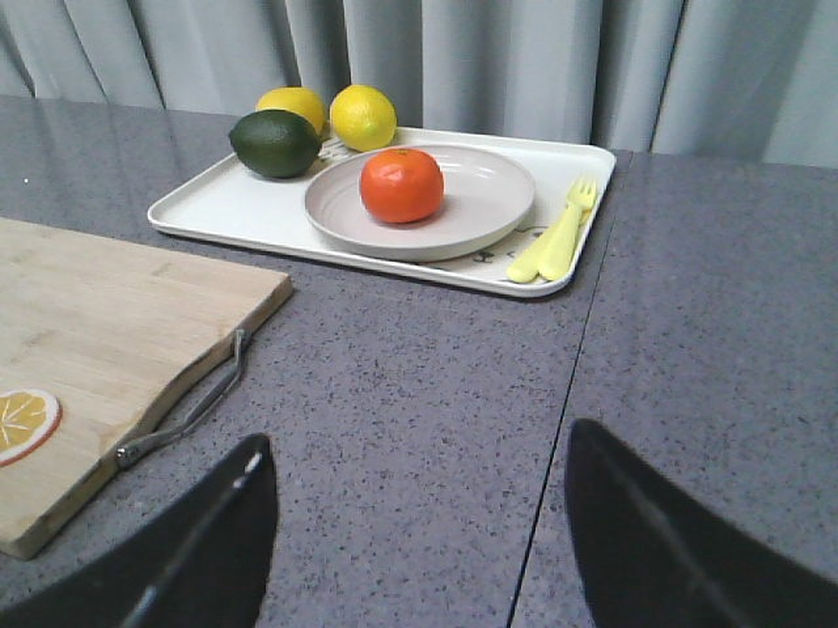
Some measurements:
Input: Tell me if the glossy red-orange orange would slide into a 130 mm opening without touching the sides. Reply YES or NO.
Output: YES.
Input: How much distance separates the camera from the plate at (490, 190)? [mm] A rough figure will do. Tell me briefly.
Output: 596 mm, roughly.
